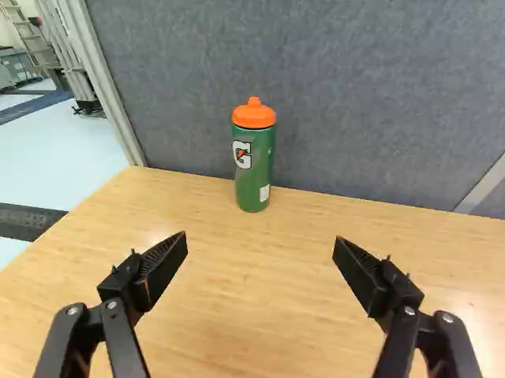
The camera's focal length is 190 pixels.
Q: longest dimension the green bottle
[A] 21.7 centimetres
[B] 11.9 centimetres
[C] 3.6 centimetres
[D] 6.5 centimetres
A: [A] 21.7 centimetres
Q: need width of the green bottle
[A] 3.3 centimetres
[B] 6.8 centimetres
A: [B] 6.8 centimetres
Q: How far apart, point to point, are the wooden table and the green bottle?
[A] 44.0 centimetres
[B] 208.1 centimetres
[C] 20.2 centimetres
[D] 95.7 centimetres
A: [C] 20.2 centimetres
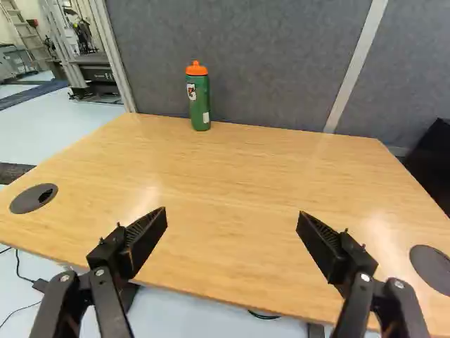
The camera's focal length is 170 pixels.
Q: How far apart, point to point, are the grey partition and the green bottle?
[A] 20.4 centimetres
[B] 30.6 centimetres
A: [B] 30.6 centimetres
